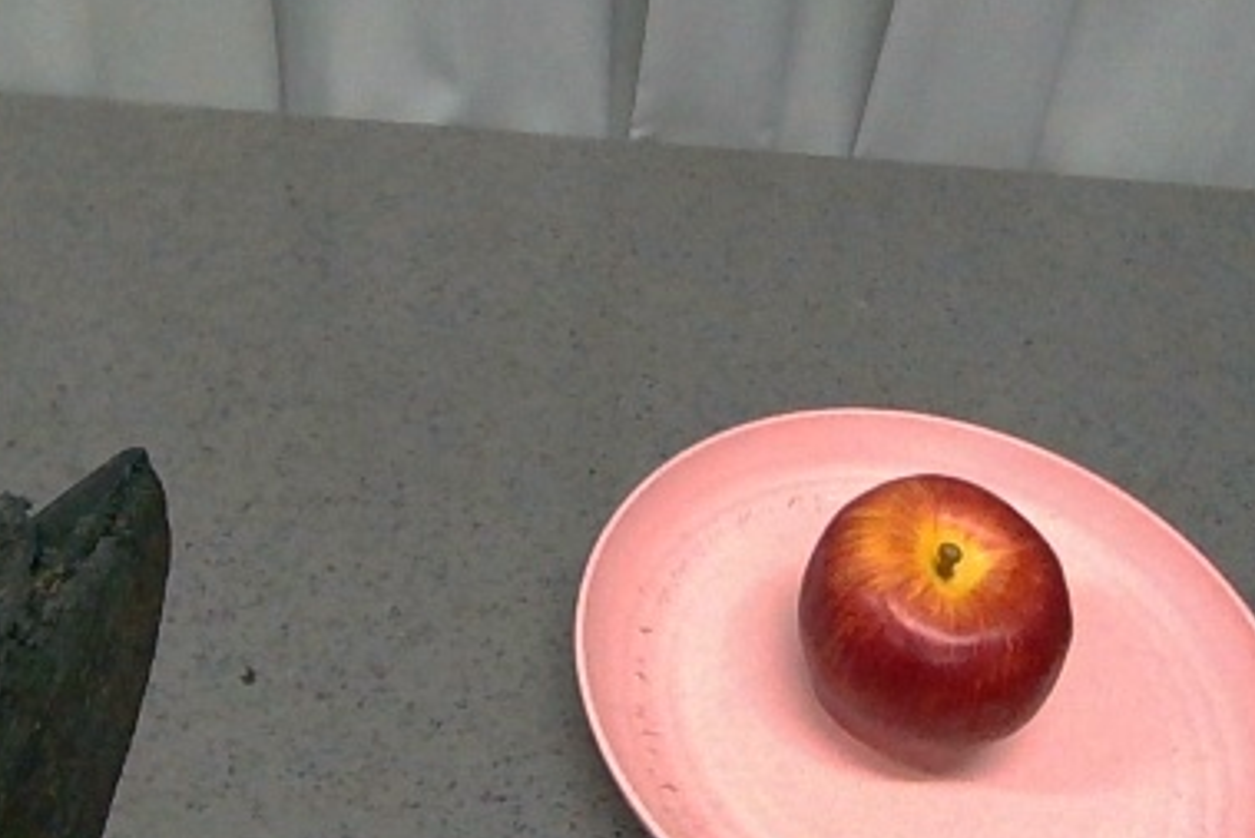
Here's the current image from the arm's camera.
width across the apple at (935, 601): 8 cm
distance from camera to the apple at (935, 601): 38 cm
